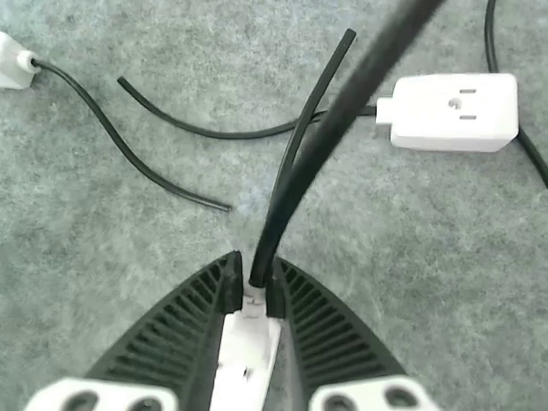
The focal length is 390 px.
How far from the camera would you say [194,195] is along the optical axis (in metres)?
0.19

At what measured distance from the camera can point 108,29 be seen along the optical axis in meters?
0.21

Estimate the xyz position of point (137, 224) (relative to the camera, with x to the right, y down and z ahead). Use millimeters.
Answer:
(-70, 9, 188)

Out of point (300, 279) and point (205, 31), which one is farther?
point (205, 31)

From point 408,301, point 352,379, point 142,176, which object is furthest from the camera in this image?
point 142,176

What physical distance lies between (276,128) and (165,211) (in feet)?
0.22

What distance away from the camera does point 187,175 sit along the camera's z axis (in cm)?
19.1

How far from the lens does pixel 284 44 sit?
0.666 feet

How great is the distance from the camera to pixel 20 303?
0.18 m

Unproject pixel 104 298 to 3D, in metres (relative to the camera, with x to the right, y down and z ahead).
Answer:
(-0.083, 0.043, 0.181)

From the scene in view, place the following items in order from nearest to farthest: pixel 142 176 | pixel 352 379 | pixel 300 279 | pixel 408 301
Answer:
pixel 352 379 → pixel 300 279 → pixel 408 301 → pixel 142 176

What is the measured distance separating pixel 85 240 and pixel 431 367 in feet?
0.56

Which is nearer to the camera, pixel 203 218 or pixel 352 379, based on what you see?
pixel 352 379

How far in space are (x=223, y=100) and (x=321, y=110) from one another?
0.165 feet

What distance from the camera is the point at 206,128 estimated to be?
7.72 inches

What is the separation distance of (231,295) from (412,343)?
0.09 metres

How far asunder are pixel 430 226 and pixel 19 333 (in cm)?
19.8

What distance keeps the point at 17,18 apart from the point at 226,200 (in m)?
0.17

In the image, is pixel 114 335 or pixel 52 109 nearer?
pixel 114 335

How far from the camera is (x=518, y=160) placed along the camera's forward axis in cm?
18.1

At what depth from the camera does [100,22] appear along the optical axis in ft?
0.70

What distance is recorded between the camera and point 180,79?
0.20 metres

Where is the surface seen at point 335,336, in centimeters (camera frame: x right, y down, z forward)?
(1.3, 3.2, 9.5)
